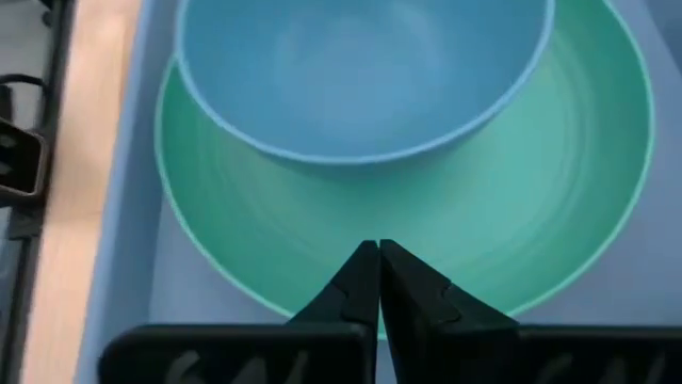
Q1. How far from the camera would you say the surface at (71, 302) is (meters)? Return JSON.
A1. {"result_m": 0.196}

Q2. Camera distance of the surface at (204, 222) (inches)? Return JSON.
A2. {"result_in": 6.7}

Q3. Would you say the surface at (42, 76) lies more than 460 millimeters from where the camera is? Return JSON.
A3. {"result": false}

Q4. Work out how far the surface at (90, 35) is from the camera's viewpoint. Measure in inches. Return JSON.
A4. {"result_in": 10.4}

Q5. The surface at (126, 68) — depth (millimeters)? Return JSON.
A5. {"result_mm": 249}

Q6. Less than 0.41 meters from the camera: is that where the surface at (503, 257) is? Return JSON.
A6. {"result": true}

